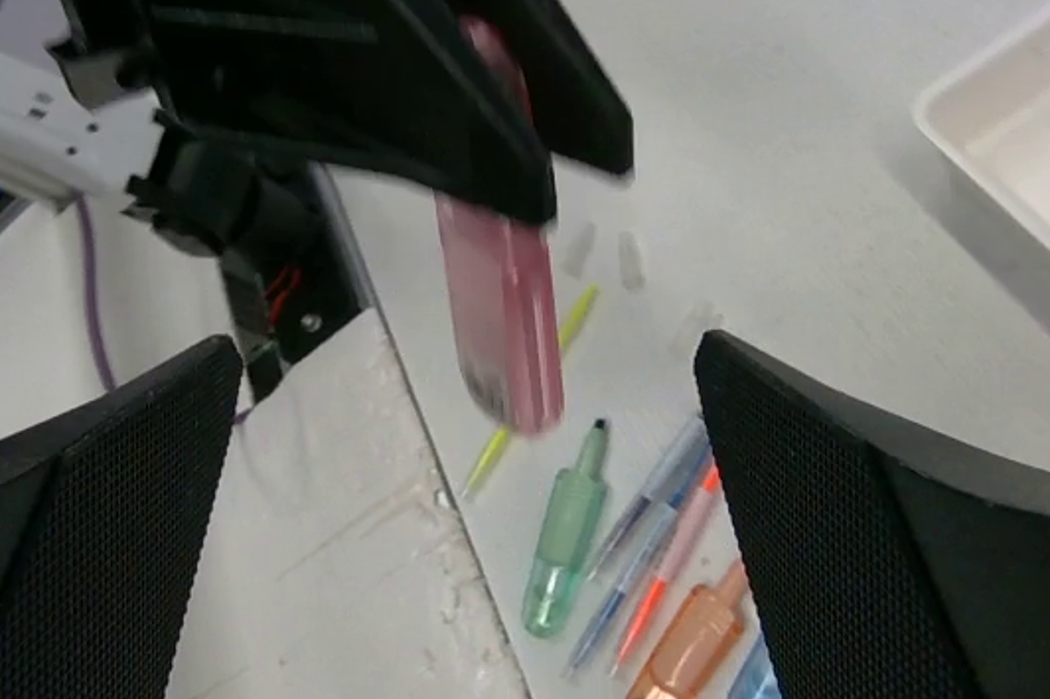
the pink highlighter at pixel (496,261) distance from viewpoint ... 135 mm
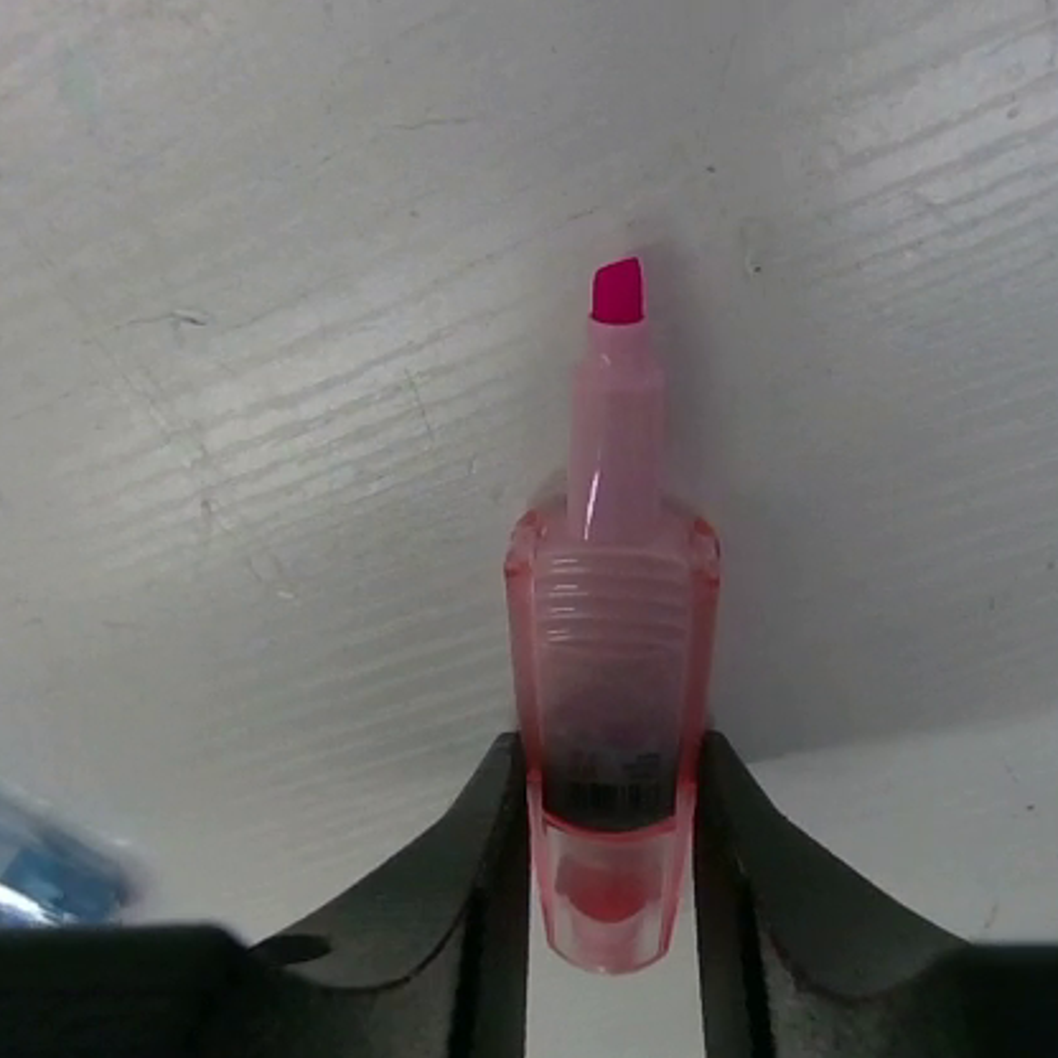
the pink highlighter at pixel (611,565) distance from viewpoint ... 118 mm
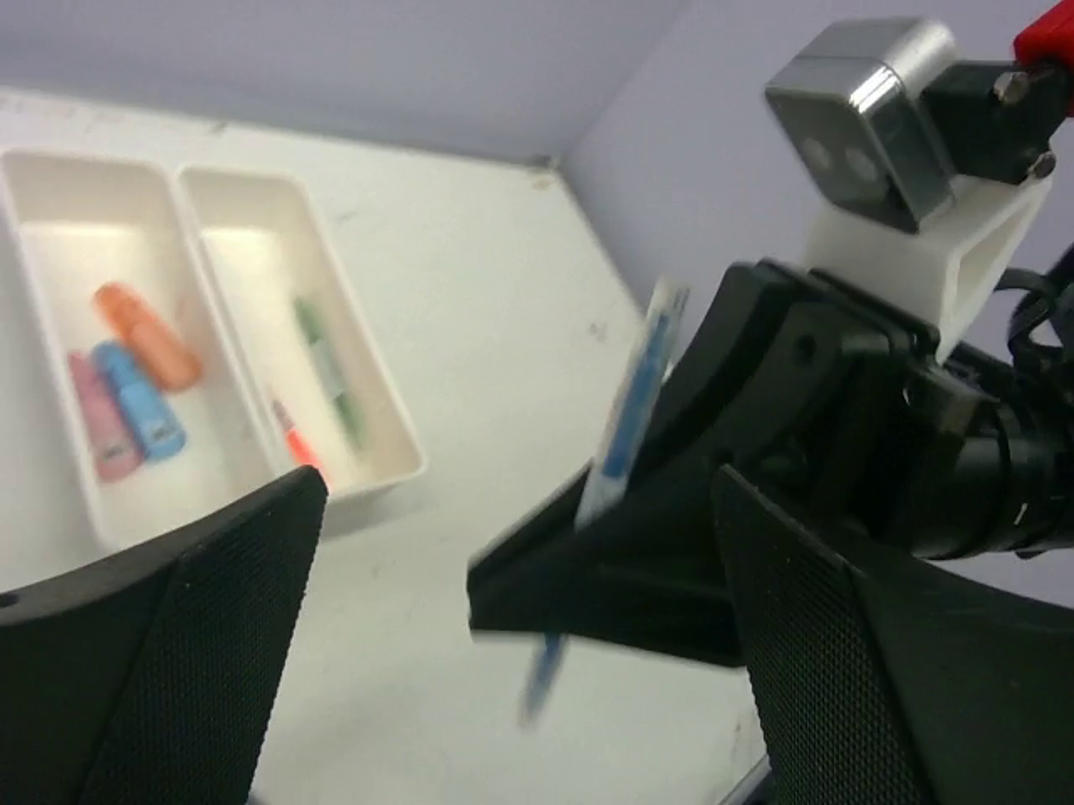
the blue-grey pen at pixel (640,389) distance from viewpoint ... 162 mm
